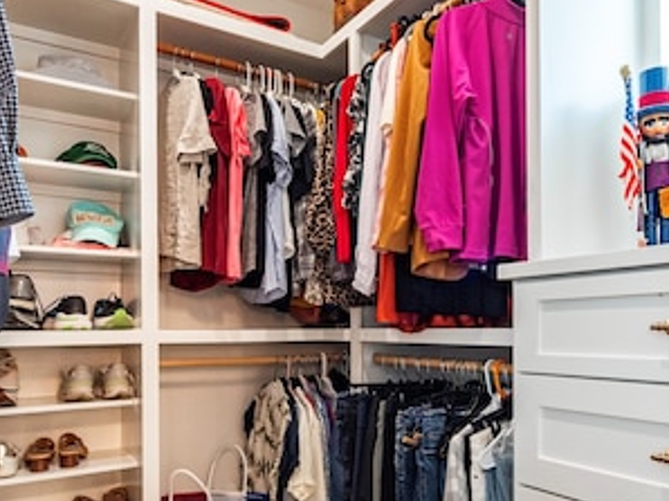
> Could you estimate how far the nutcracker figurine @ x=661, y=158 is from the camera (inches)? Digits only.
62.3
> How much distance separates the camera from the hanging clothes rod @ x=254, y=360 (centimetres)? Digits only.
290.1
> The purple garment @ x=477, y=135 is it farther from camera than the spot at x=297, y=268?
no
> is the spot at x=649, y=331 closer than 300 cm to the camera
yes
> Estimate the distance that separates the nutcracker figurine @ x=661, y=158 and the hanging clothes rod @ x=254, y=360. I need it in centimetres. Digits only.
178.5
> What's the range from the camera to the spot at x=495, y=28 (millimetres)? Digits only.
1857
